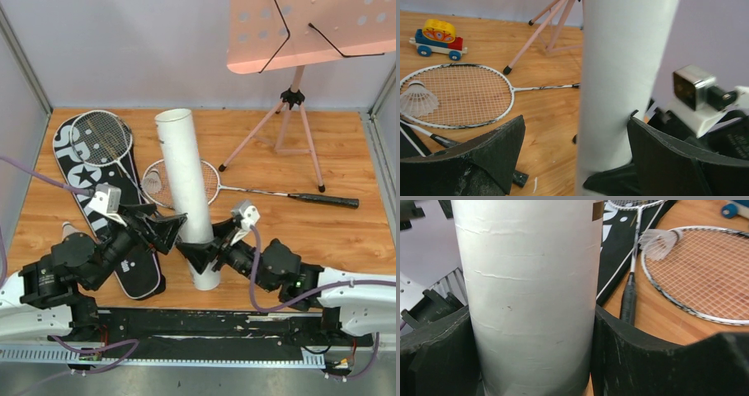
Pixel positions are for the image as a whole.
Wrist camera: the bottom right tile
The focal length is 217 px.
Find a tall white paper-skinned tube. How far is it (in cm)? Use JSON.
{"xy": [525, 282], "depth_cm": 7.4}
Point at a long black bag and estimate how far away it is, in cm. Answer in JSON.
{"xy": [619, 242], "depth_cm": 48.6}
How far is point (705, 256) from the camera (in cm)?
39.5
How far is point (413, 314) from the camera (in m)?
0.360
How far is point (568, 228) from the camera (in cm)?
7.1
